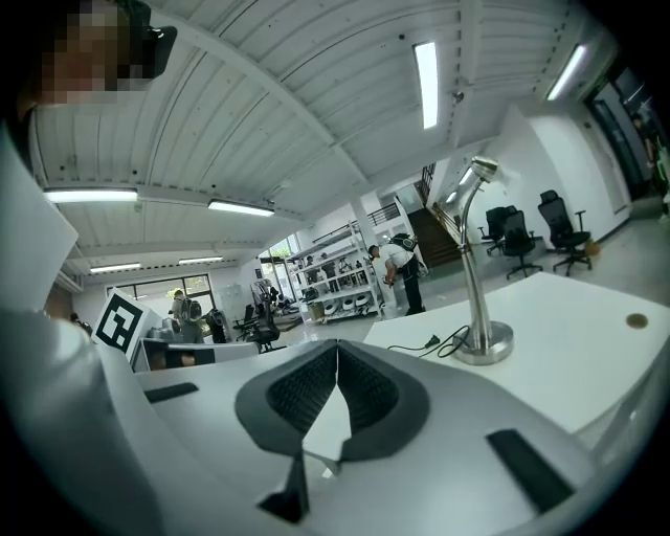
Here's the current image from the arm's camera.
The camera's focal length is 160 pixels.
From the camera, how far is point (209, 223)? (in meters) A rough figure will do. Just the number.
2.79
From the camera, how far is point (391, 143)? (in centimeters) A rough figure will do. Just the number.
224
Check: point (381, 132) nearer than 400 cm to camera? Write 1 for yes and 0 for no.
1
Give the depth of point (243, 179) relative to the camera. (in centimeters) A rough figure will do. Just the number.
208
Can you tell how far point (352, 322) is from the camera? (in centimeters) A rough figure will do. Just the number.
312
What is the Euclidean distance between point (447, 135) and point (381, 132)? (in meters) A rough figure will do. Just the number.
1.46
